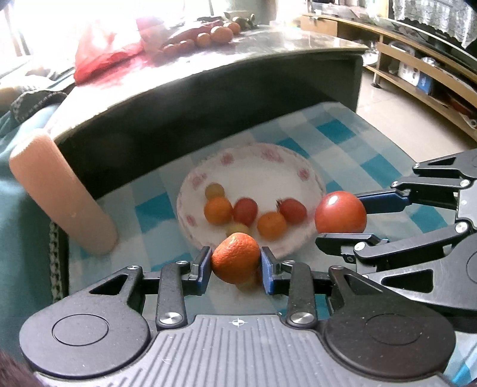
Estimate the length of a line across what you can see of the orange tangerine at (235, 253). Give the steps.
True size ≈ 3.7 cm
Opposite edges: (235, 232), (236, 287)
Size in pixels = sqrt((236 - 235)^2 + (287 - 232)^2) = 55 px
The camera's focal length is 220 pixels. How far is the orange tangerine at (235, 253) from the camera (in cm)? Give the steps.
Depth = focal length * true size / size in pixels = 220 * 3.7 / 55 = 14.8 cm
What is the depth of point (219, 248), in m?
0.14
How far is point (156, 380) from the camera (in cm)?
3.6
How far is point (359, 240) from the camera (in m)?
0.12
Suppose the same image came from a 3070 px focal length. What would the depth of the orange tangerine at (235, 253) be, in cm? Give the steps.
Depth = focal length * true size / size in pixels = 3070 * 3.7 / 55 = 206.5 cm
